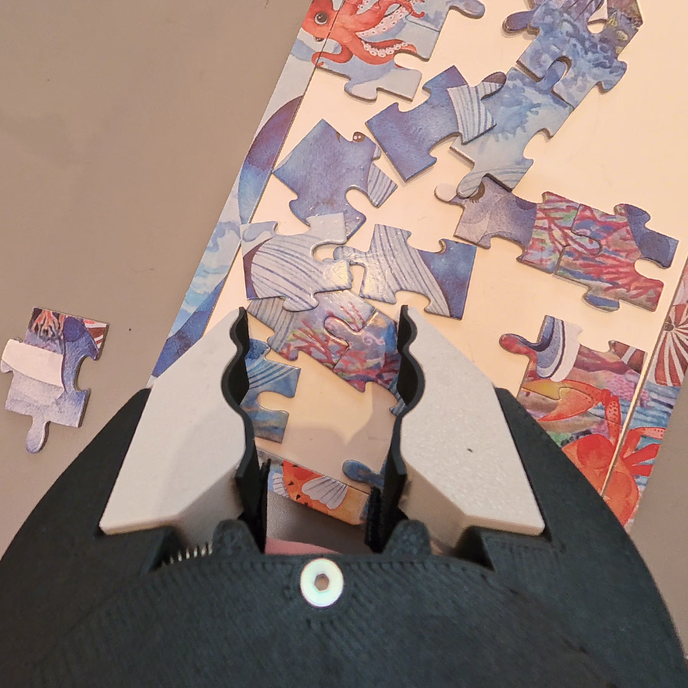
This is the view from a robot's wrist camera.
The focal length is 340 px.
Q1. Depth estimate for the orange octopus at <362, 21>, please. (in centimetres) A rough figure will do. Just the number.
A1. 16

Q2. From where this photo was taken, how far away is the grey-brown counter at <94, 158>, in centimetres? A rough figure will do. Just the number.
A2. 15

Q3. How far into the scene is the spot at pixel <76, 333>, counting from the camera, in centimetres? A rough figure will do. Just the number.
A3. 14

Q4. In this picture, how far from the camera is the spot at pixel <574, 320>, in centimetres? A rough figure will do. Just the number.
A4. 16

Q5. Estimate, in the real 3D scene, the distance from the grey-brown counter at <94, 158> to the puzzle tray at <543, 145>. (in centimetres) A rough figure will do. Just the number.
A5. 21

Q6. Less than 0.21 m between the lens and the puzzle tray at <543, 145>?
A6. yes

